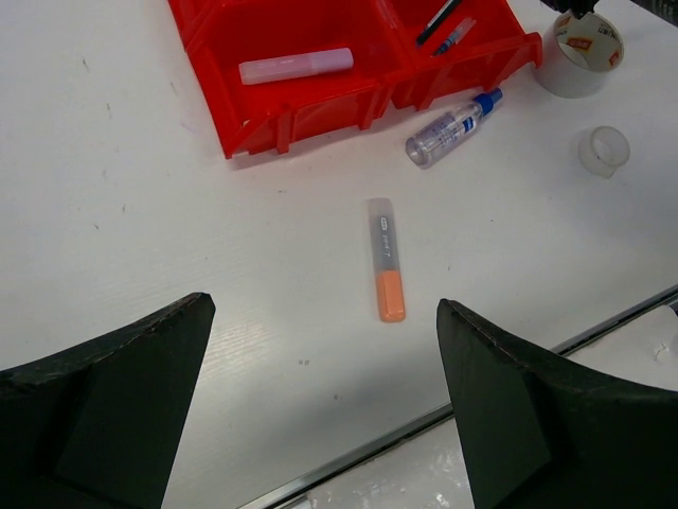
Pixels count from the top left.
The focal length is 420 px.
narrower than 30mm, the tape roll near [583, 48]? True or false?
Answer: False.
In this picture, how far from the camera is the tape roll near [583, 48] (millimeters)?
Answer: The depth is 502mm.
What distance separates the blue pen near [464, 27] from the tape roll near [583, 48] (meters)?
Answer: The distance is about 0.154m.
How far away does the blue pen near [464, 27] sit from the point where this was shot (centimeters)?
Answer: Its depth is about 47.9cm.
